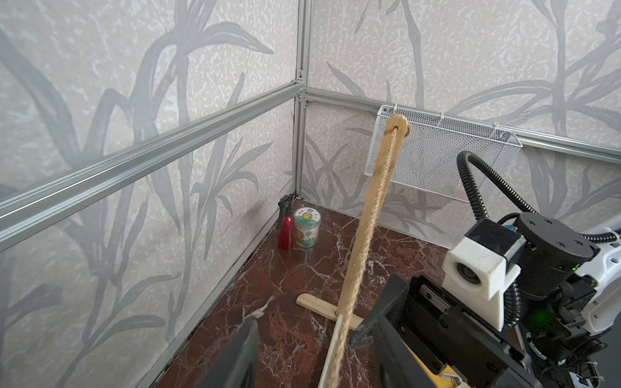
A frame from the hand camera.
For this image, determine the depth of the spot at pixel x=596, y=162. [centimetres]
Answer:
59.5 cm
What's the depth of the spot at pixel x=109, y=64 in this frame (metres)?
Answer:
0.292 m
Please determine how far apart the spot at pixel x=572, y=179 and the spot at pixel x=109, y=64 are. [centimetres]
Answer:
102.7 cm
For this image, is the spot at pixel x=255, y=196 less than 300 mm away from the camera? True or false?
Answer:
false
